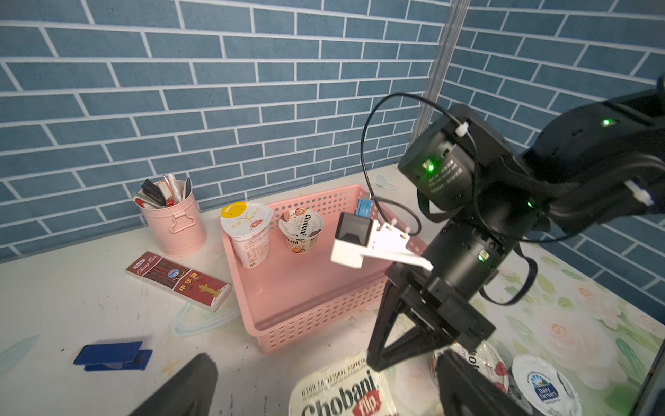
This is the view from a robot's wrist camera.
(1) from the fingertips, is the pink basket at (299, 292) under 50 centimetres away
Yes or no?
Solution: yes
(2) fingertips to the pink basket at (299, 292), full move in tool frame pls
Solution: left: 4.8 centimetres, down: 21.7 centimetres, forward: 27.1 centimetres
